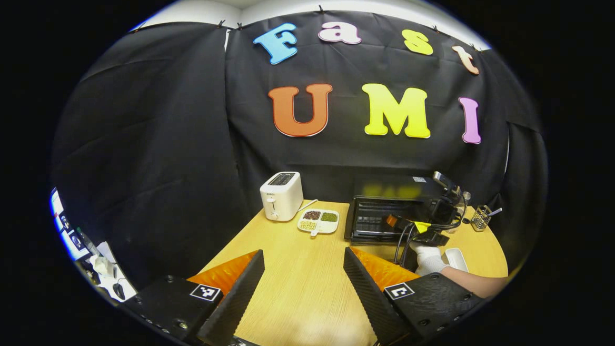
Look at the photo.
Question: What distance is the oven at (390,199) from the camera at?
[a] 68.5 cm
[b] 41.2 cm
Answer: b

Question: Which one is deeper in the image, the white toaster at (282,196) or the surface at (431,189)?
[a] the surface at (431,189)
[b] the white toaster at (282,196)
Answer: b

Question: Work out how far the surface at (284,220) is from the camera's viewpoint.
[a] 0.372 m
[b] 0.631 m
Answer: b

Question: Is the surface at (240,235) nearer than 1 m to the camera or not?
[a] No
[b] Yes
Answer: b

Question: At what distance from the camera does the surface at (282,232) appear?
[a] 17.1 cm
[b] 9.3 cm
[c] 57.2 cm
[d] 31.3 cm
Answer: c

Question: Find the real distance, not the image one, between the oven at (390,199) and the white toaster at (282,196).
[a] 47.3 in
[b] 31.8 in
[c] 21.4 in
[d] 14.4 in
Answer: d

